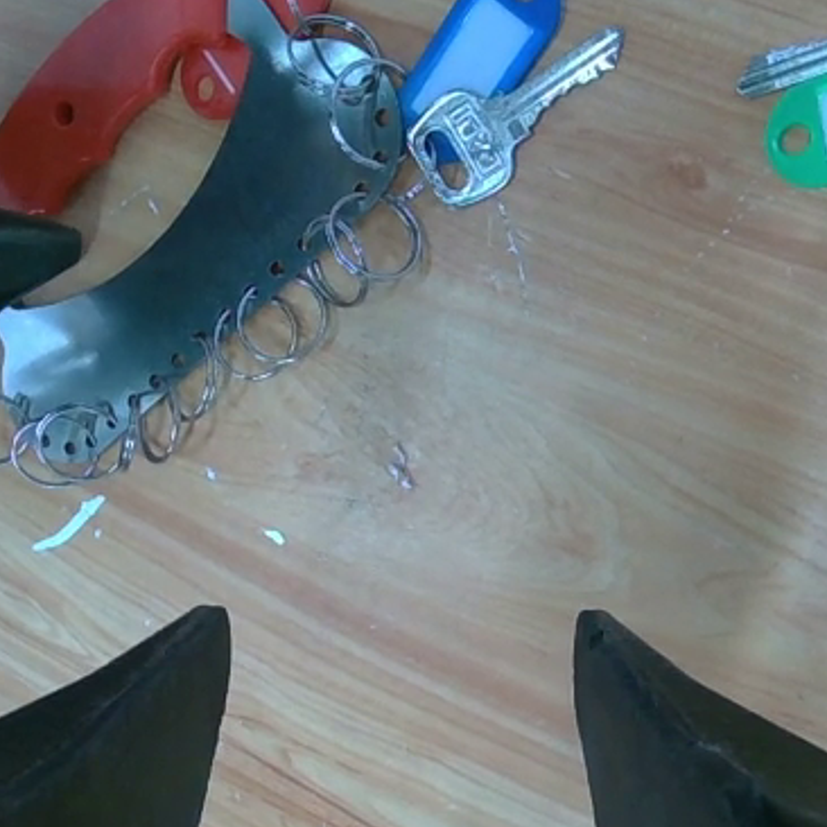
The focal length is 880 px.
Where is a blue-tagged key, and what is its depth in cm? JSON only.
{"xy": [500, 23], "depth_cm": 20.0}
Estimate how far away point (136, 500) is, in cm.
26.2
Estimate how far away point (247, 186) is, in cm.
22.8
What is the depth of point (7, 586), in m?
0.285
